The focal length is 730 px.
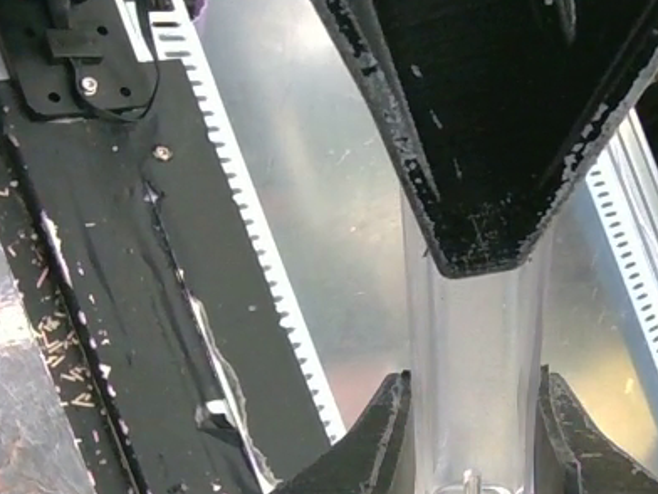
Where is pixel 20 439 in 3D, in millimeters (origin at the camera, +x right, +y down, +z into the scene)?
(-155, 101, 409)

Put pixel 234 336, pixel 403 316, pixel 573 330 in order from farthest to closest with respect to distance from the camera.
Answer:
pixel 573 330 → pixel 403 316 → pixel 234 336

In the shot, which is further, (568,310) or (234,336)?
(568,310)

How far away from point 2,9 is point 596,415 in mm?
514

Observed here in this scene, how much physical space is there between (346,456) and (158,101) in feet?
1.42

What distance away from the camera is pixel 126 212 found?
0.47 meters

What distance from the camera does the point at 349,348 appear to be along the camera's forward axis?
507mm

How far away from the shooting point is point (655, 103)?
95.7cm

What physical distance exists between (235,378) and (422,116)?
15.30 inches

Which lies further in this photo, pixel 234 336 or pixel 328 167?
pixel 328 167

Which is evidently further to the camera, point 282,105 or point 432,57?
point 282,105

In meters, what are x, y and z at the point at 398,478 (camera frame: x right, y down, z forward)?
(0.009, 0.032, 0.098)

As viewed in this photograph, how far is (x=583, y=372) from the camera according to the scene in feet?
1.97

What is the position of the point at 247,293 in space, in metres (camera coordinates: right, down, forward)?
(-0.049, 0.030, 0.486)

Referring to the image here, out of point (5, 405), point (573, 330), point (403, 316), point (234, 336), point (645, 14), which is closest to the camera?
point (645, 14)

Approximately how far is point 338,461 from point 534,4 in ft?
0.21

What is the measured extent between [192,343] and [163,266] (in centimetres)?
5.0

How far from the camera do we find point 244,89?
53.5cm

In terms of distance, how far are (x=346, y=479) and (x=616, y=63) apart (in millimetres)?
60

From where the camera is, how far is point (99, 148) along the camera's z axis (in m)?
0.47

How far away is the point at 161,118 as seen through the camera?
0.50 metres

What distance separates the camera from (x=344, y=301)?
51.8cm

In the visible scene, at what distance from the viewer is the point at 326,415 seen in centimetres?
48.3
